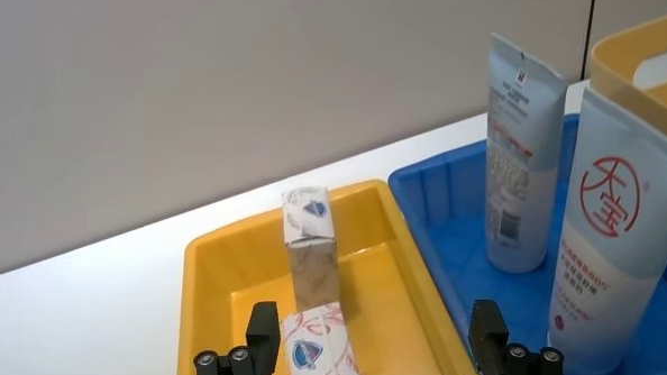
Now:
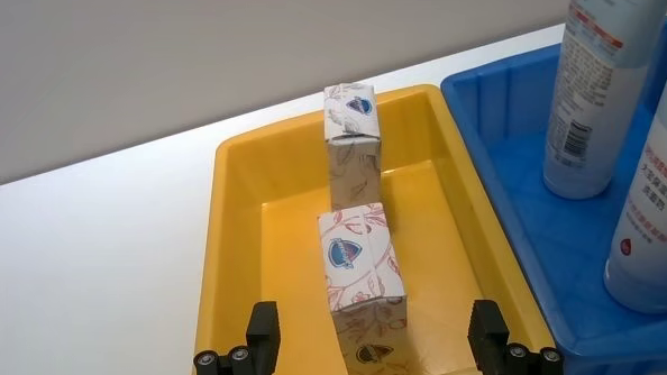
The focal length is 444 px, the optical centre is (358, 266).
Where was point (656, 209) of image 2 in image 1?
[576, 292]
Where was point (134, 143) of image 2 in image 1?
[103, 238]
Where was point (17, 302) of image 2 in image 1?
out of view
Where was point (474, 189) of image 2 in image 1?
[422, 278]
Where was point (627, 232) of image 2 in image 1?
[557, 310]
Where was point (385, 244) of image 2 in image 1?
[343, 343]
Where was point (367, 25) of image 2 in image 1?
[320, 123]
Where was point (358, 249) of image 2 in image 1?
[319, 350]
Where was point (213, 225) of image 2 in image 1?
[184, 323]
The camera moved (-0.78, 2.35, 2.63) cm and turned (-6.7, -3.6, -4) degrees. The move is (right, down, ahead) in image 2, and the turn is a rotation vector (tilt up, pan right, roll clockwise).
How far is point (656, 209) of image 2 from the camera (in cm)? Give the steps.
Match in image 1: (576, 292)
Lens distortion: small
With the camera's turn undone = (576, 292) rotated by (6.7, 3.6, 4) degrees = (611, 257)
Disparity in y = 257 - 209 = 48 px
Pixels from centre = 257 - 266 = -9 px
Depth = (focal length × move down - pixels from centre × move ahead) / disparity = (444 × 2.35 - (-9) × 2.63) / 48 = (1043.4 - (-23.67)) / 48 = 1067.07 / 48 = 22.2 cm
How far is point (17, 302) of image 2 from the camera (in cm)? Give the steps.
Match in image 1: out of view, so can't triangulate
Estimated depth ≈ 34.7 cm
